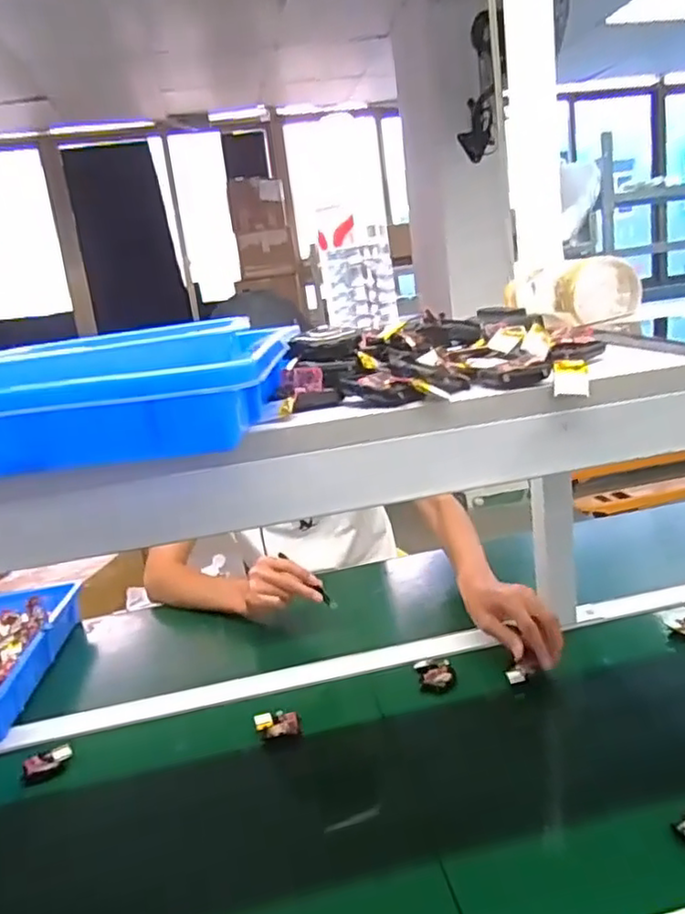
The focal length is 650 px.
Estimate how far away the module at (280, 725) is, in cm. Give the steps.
Opposite edges: (254, 727), (301, 721)
Real size ≈ 5.6 cm
Size in pixels = sqrt((301 - 254)^2 + (727 - 721)^2) = 47 px
Distance = focal length * real size / size in pixels = 650 * 5.6 / 47 = 77.4 cm
